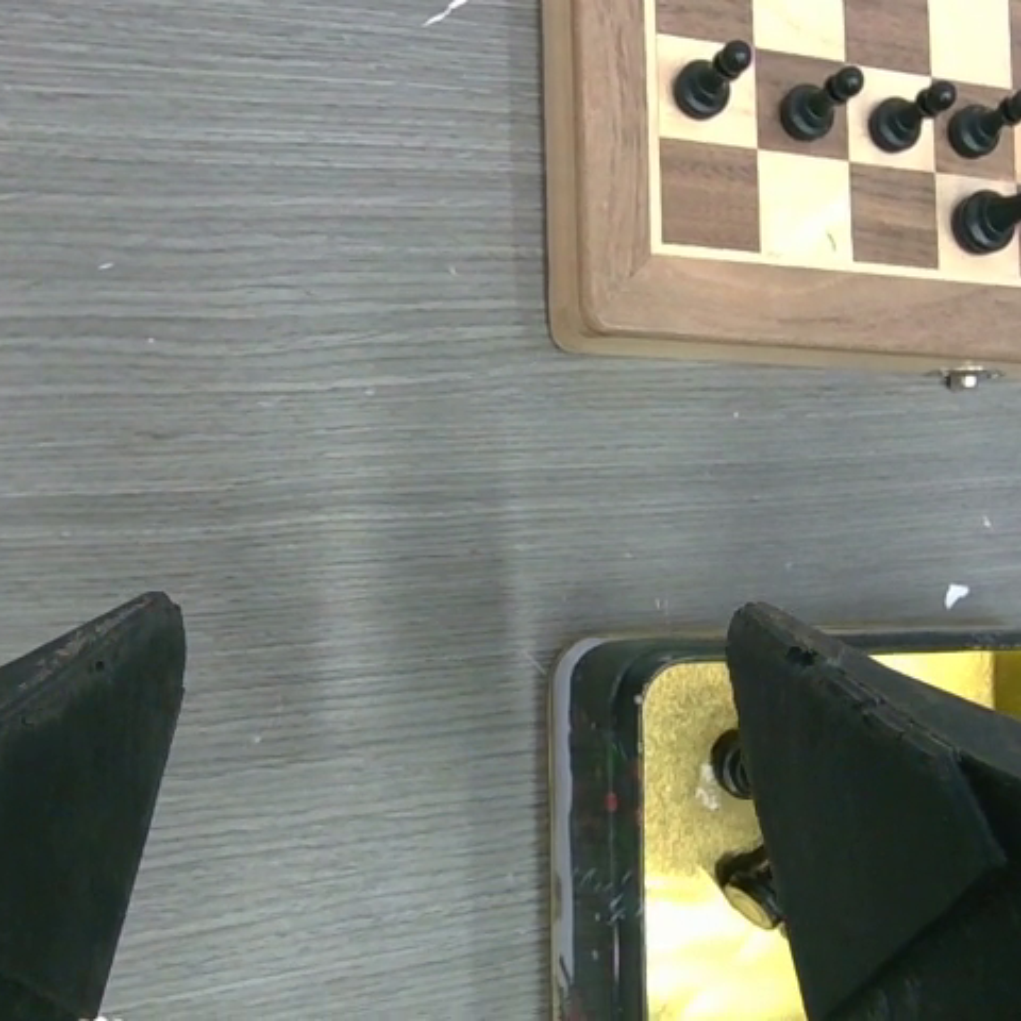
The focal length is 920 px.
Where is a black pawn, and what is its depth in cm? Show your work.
Position in the image: (896, 118)
Opposite edges: (871, 133), (953, 103)
Apparent span = sqrt((953 - 871)^2 + (133 - 103)^2) = 87 px
Real span: about 2.5 cm
Depth = focal length * real span / apparent span = 920 * 2.5 / 87 = 26.4 cm
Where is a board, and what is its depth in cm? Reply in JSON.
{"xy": [751, 245], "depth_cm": 25.6}
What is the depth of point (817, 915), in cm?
11.1
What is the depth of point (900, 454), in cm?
29.5
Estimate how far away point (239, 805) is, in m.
0.236
